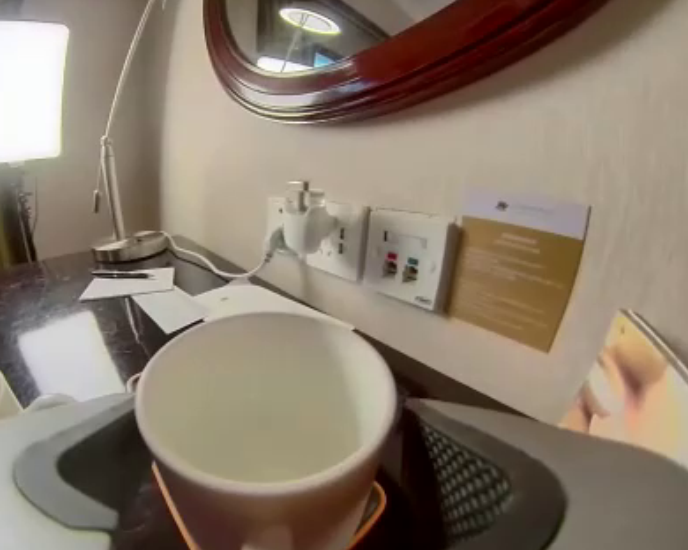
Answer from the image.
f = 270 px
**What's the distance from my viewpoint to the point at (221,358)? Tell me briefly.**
9.0 cm or so.

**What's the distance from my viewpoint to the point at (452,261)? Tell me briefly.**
24.9 cm or so.

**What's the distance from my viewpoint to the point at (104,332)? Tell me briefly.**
22.7 cm or so.

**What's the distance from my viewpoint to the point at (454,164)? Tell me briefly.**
22.9 cm or so.

